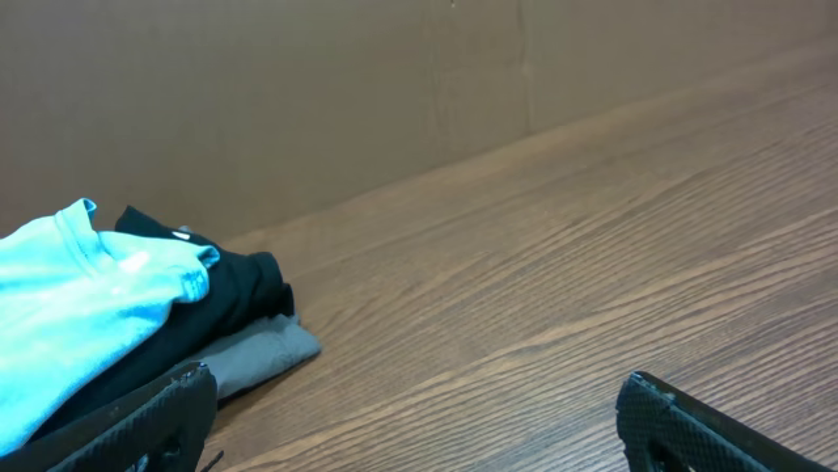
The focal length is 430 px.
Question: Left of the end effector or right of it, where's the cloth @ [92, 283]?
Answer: Left.

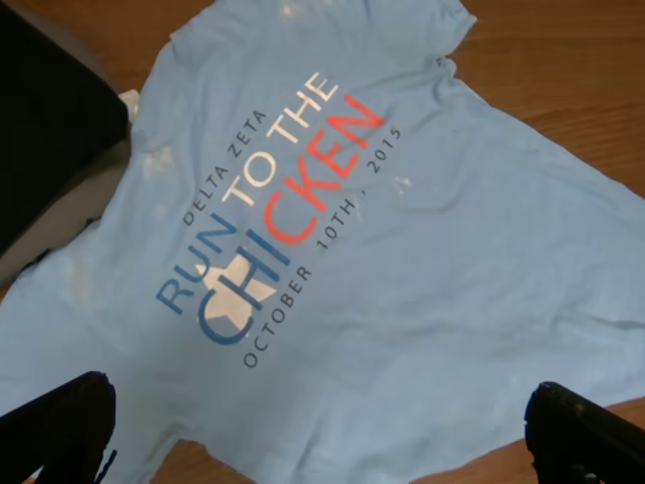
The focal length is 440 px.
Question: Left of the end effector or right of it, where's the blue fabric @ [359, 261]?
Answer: Right.

